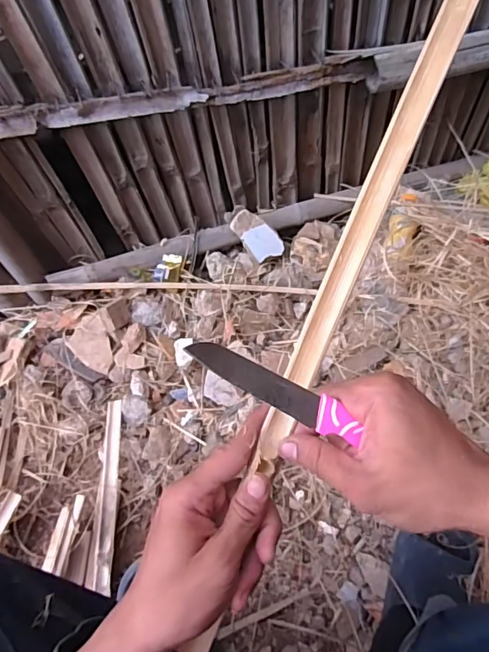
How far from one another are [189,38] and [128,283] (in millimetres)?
430

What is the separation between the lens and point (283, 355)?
87.1cm

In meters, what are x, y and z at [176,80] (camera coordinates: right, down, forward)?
(-0.097, -0.373, 0.682)

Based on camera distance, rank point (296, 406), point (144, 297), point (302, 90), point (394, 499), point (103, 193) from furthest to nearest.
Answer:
point (144, 297)
point (103, 193)
point (302, 90)
point (296, 406)
point (394, 499)

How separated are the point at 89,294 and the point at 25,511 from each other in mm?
388

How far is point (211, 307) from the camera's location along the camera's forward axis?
86.0 cm

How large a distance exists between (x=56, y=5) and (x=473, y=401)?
2.788ft

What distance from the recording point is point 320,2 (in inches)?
25.09

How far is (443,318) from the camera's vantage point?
88.4 cm

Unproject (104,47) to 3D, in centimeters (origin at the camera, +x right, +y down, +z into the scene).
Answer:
(-18.6, -38.3, 62.4)

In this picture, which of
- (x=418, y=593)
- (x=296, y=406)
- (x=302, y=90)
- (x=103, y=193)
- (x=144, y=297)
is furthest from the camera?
(x=144, y=297)

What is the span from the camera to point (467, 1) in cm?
29.4

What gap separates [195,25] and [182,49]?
0.04 meters

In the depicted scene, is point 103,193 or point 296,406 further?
point 103,193

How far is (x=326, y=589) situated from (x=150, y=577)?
0.54 m

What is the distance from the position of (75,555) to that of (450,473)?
0.70 meters

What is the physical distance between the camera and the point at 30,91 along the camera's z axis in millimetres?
650

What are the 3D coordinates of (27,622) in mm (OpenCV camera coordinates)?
(-189, 260, 448)

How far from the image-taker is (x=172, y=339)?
0.86 metres

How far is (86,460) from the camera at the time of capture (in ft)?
2.78

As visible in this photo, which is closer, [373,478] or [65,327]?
[373,478]

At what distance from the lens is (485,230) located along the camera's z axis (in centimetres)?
86.4
